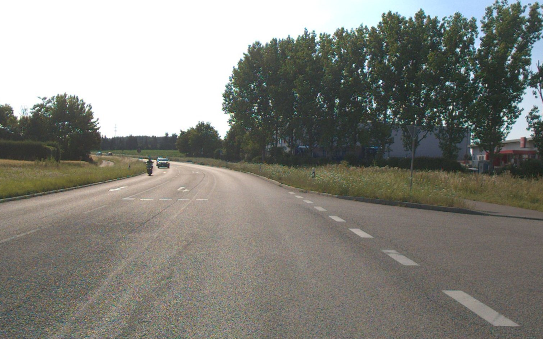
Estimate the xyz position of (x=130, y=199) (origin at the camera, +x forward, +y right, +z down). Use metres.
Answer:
(21.92, -5.39, 1.10)

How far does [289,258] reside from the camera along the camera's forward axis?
9.10 m

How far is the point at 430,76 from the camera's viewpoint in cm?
6219

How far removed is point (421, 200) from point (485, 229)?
6.53 metres

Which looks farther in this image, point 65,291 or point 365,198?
point 365,198

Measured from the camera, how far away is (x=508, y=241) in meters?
11.5

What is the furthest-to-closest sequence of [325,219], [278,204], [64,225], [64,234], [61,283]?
[278,204], [325,219], [64,225], [64,234], [61,283]

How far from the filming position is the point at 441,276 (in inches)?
313

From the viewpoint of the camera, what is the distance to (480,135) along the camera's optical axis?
2285 inches

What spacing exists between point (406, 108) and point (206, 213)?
182 feet

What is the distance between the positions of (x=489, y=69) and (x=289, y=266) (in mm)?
54451

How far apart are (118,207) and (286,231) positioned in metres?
7.96

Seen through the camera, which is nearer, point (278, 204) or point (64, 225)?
point (64, 225)

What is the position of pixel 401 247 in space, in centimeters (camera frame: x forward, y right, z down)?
(1042, 232, 133)

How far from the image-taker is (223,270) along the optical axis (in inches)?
321

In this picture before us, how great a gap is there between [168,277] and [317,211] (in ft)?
33.3

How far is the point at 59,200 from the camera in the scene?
71.8 ft

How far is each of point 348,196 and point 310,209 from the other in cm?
538

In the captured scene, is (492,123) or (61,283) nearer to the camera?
(61,283)

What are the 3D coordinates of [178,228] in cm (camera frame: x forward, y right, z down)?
(1303, -210, 127)

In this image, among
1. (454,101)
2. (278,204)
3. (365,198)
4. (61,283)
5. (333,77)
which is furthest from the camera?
(333,77)

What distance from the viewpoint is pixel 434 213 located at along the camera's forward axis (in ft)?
57.6

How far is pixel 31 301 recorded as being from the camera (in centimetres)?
619
